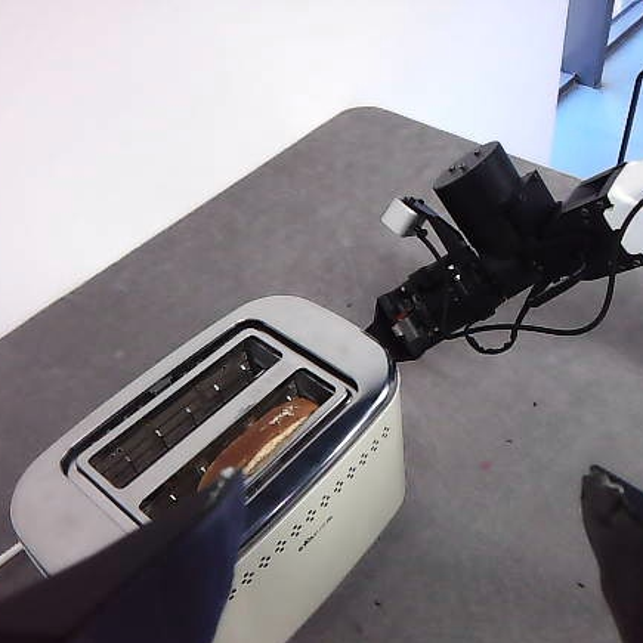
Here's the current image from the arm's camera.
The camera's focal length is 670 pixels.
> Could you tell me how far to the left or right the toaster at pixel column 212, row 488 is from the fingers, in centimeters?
For the toaster at pixel column 212, row 488: 3.6 cm to the left.
